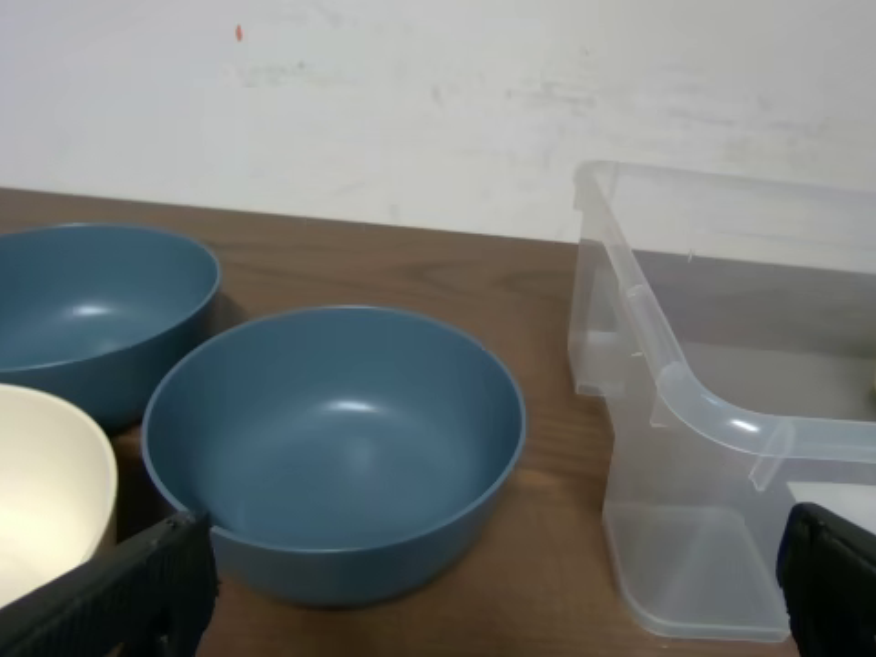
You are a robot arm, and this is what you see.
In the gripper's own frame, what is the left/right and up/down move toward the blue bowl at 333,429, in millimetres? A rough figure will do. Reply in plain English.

You'd move 89mm left and 130mm down.

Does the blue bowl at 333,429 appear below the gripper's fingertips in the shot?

No.

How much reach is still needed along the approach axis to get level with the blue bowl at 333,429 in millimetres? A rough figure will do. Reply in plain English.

Approximately 211mm.

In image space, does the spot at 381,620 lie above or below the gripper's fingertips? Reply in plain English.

In the image, the spot at 381,620 is below the gripper's fingertips.

